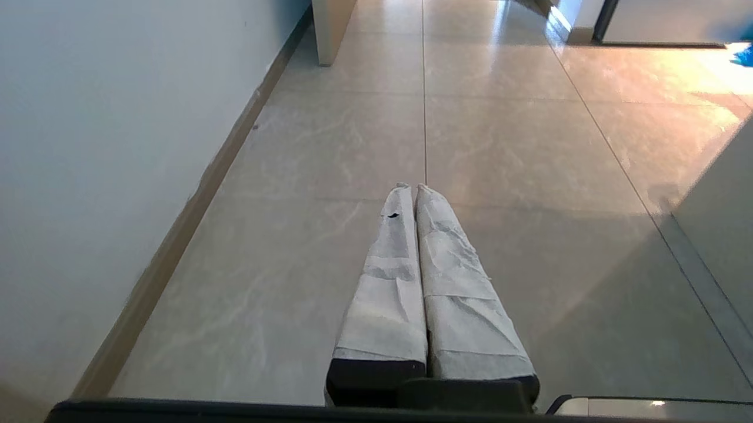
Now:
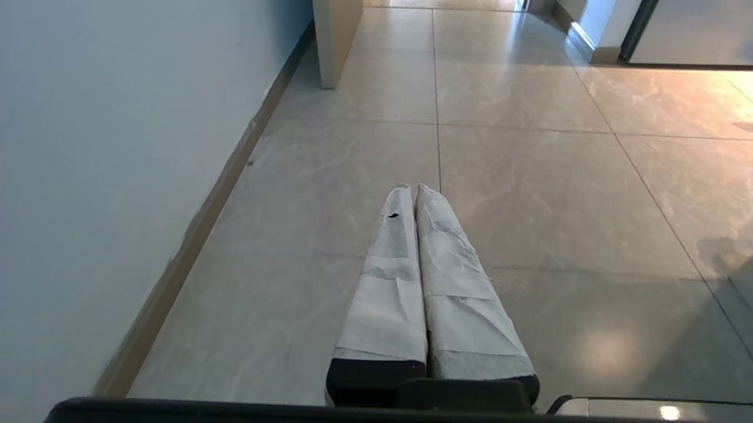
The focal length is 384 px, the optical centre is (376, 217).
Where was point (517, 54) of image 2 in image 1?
[501, 36]
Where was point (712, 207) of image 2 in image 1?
[664, 160]
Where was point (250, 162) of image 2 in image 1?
[256, 126]
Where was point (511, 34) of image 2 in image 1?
[496, 19]
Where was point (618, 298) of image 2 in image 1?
[576, 229]
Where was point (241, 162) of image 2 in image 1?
[247, 125]
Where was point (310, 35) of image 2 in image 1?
[308, 19]
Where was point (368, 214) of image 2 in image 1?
[361, 167]
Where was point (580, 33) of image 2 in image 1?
[558, 16]
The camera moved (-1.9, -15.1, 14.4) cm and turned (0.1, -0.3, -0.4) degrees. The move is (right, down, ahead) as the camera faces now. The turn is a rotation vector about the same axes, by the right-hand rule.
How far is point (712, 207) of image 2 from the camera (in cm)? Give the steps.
Match in image 1: (664, 160)
Lens distortion: small
Corrected for the turn = (664, 160) rotated by (-0.1, 0.3, 0.4) degrees = (667, 162)
Shift in x = 667 − 712 = -45 px
Pixels from centre = 667 − 376 = 291 px
Depth = (focal length × move right − pixels from centre × move ahead) / shift = (384 × (-1.9) − 291 × 14.4) / (-45) = (-729.6 − 4190.4) / (-45) = -4920 / (-45) = 109.3 cm
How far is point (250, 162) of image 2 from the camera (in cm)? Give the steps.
Match in image 1: (256, 126)
Lens distortion: small
Corrected for the turn = (256, 126) rotated by (-0.1, 0.3, 0.4) degrees = (259, 126)
Shift in y = 126 − 162 = -36 px
Pixels from centre = 126 − 217 = -91 px
Depth = (focal length × move down − pixels from centre × move ahead) / shift = (384 × (-15.1) − (-91) × 14.4) / (-36) = (-5798.4 − (-1310.4)) / (-36) = -4488 / (-36) = 124.7 cm
